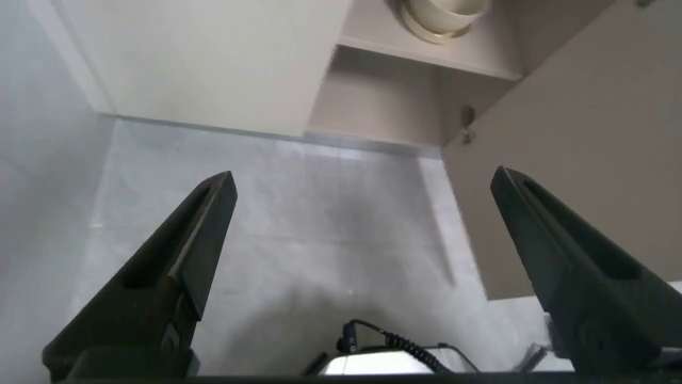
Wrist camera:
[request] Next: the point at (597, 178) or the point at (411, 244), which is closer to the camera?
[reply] the point at (597, 178)
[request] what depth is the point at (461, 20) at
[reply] 55.3 centimetres
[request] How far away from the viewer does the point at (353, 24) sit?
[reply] 53.4 centimetres
